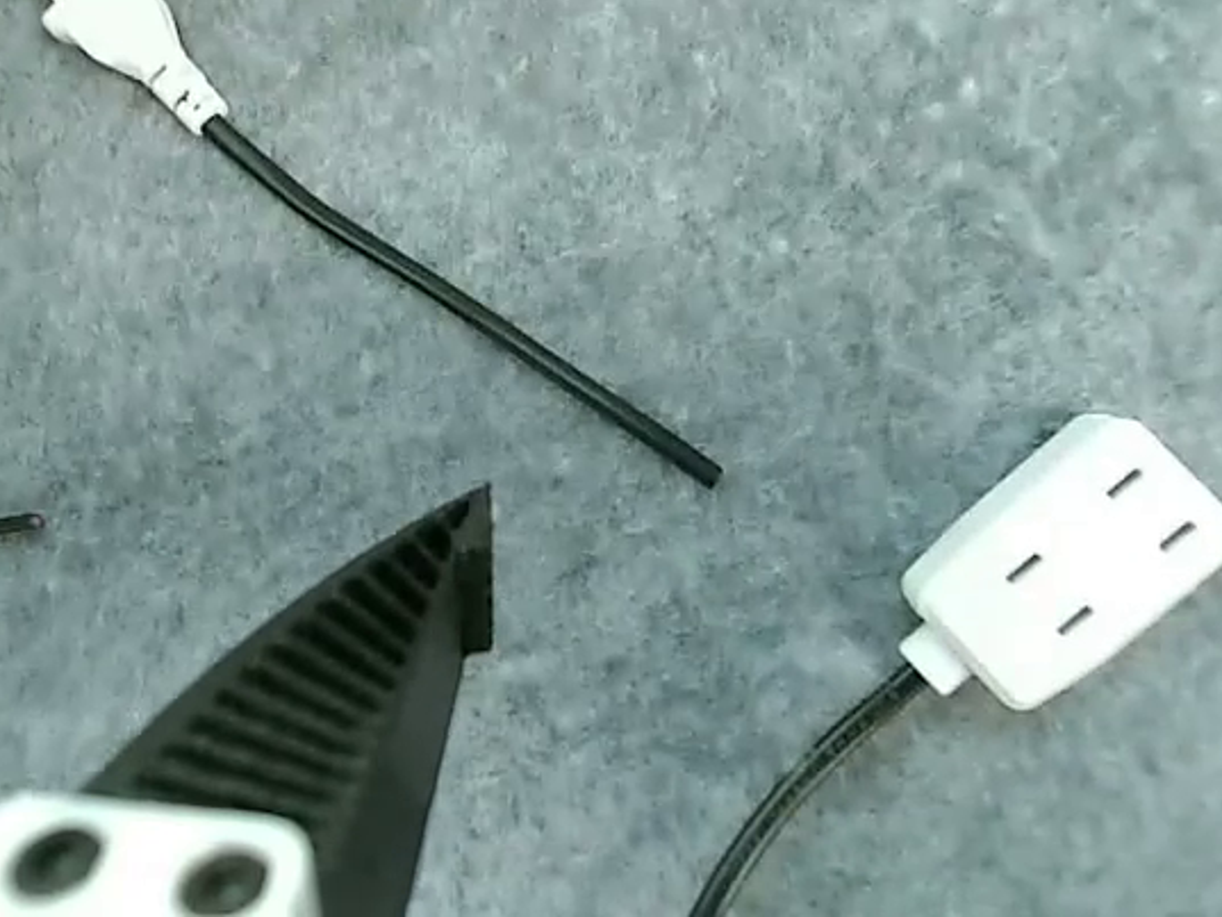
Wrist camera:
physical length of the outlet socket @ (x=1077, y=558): 6cm
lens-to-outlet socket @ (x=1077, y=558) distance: 17cm
